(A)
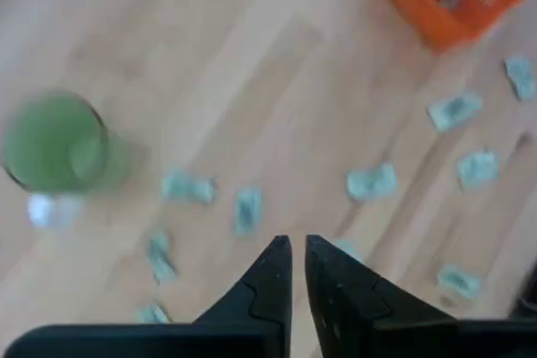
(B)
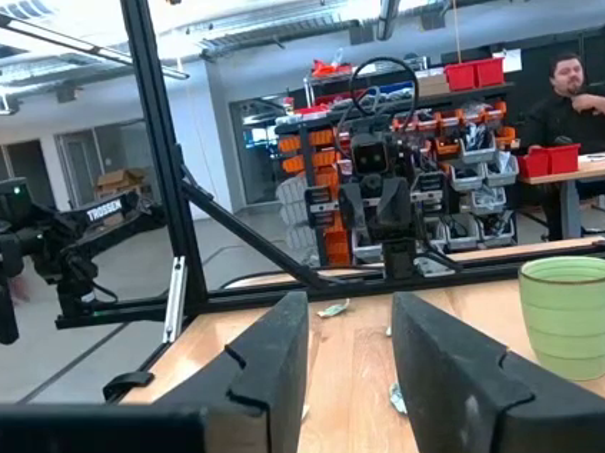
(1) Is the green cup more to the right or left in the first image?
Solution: Left.
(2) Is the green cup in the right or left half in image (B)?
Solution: Right.
